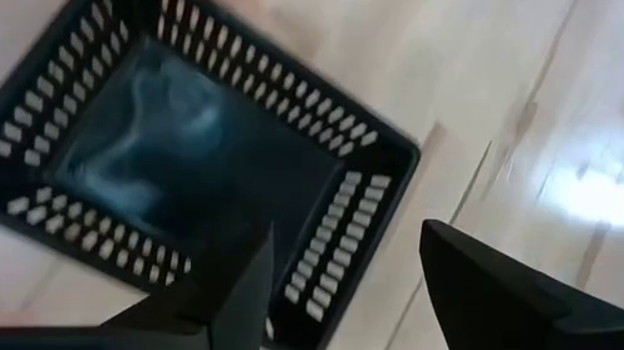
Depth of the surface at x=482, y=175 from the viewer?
0.273 m
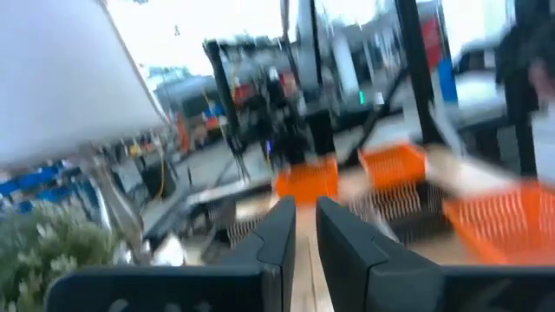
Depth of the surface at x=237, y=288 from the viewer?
0.035 m
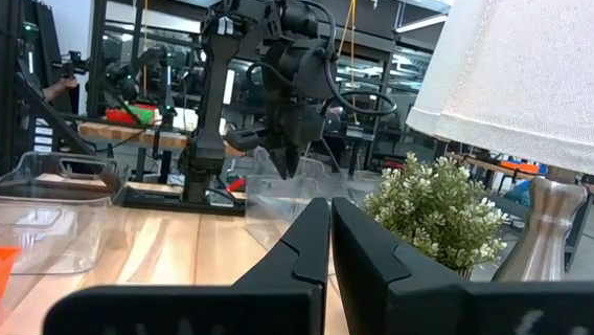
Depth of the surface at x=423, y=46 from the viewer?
5.332 m
